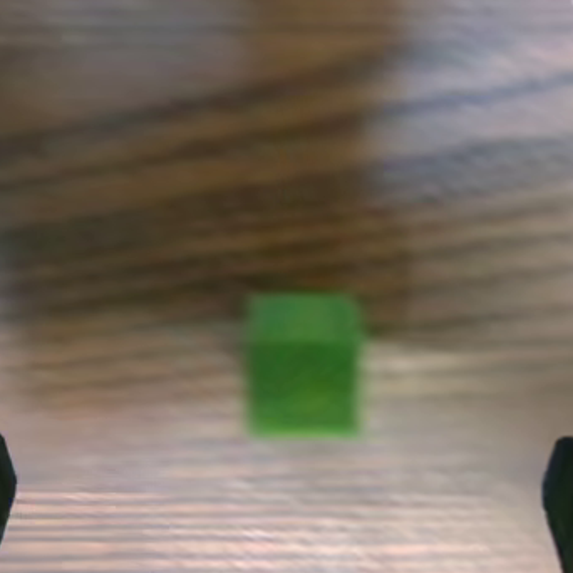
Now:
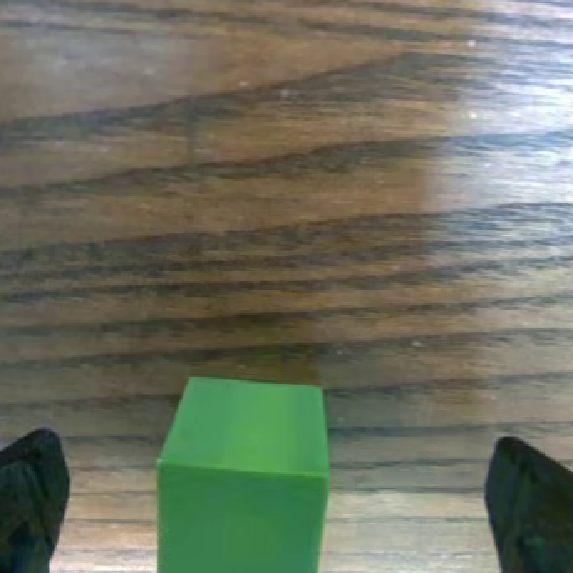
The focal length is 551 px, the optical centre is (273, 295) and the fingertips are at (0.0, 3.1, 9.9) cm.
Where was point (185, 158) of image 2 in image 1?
[240, 129]
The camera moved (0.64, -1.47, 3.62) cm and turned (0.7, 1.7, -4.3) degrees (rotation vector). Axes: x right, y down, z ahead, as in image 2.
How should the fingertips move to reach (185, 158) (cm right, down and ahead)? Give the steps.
Same point in image 1: (240, 129)
Lens distortion: small
With the camera's turn undone = (240, 129) rotated by (-0.7, -1.7, 4.3) degrees = (236, 133)
Shift in x = 236 - 185 = 51 px
Pixels from centre = 236 - 273 = -37 px
Depth = (focal length · move right - pixels from centre · move ahead) / shift = (551 · 0.64 - (-37) · 3.62) / 51 = (352.64 - (-133.94)) / 51 = 486.58 / 51 = 9.5 cm
Right of the camera = (x - centre x) · depth / focal length = (185 - 273) · 9.5 / 551 = -1.5 cm
Down from the camera = (y - centre y) · depth / focal length = (158 - 295) · 9.5 / 551 = -2.4 cm
From the fingertips = (right, down, depth) - fingertips = (-1.5, -2.4, 9.5) - (0.0, 3.1, 9.9) = (-1.5, -5.5, -0.4) cm
Would the fingertips close on that exact spot? no
